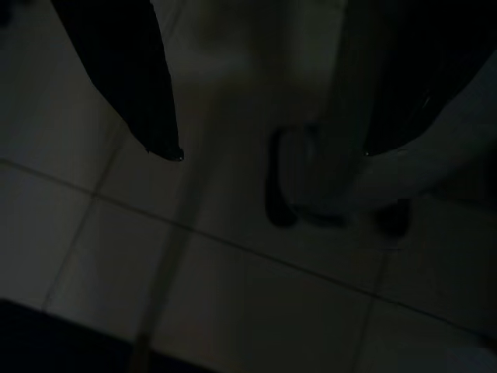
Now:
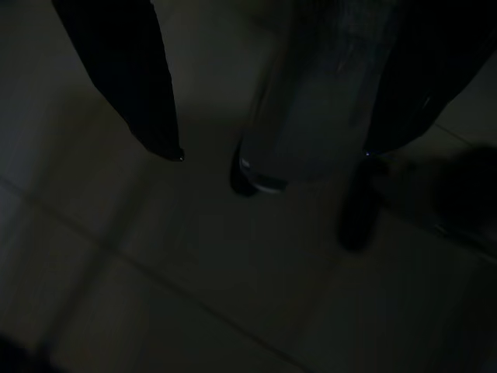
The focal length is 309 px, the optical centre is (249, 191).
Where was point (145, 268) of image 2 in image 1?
[220, 241]
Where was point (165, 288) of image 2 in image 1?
[244, 257]
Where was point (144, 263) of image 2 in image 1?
[218, 236]
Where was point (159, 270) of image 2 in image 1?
[234, 241]
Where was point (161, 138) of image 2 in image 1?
on the gripper
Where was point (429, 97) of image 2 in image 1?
on the gripper
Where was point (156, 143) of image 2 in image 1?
on the gripper
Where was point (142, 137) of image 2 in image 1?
on the gripper
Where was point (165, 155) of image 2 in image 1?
on the gripper
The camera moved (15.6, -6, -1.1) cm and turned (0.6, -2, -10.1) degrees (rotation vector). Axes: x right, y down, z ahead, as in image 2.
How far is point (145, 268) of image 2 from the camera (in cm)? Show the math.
In image 1: (220, 241)
Lens distortion: small
Corrected for the turn = (220, 241) rotated by (-0.6, 2, 10.1) degrees = (222, 239)
Disparity in x = 222 - 145 = 77 px
Pixels from centre = 222 - 249 = -27 px
Depth = (focal length × move right - pixels from centre × move ahead) / disparity = (309 × 15.6 - (-27) × (-1.1)) / 77 = (4820.4 - 29.7) / 77 = 4790.7 / 77 = 62.2 cm
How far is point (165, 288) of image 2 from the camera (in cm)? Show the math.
In image 1: (244, 257)
Lens distortion: small
Corrected for the turn = (244, 257) rotated by (-0.6, 2, 10.1) degrees = (243, 259)
Disparity in x = 243 - 165 = 78 px
Pixels from centre = 243 - 249 = -6 px
Depth = (focal length × move right - pixels from centre × move ahead) / disparity = (309 × 15.6 - (-6) × (-1.1)) / 78 = (4820.4 - 6.6) / 78 = 4813.8 / 78 = 61.7 cm
